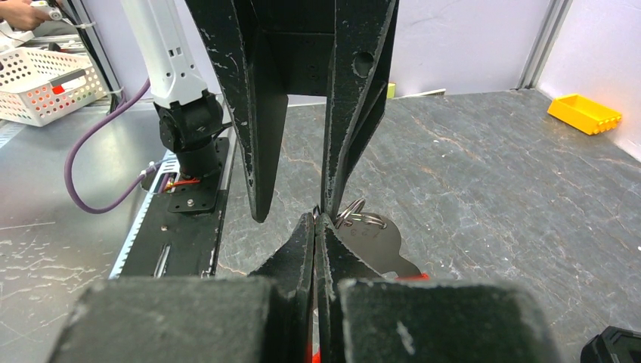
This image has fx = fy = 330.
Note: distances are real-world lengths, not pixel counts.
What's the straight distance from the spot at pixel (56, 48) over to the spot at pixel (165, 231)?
about 97.3 centimeters
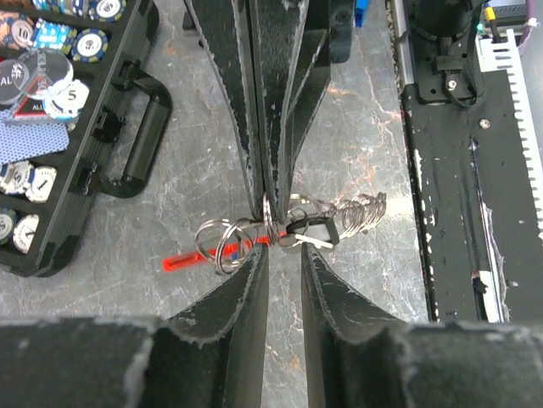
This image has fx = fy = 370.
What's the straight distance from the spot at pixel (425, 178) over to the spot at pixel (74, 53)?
about 39.8 centimeters
